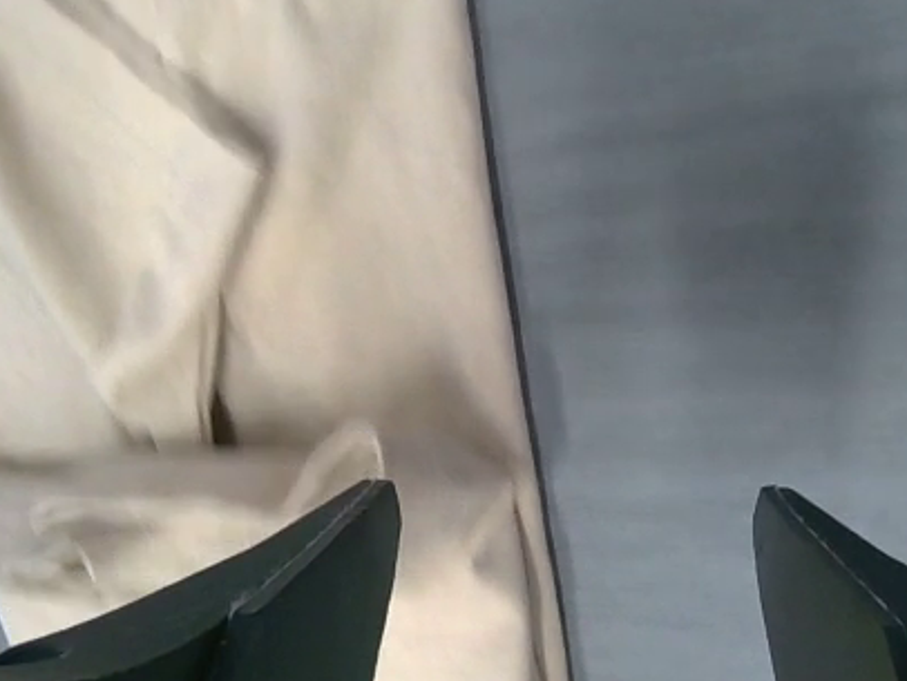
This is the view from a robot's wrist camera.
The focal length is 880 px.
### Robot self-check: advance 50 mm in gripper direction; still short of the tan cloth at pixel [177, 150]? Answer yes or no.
Yes.

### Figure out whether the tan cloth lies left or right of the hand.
Left.

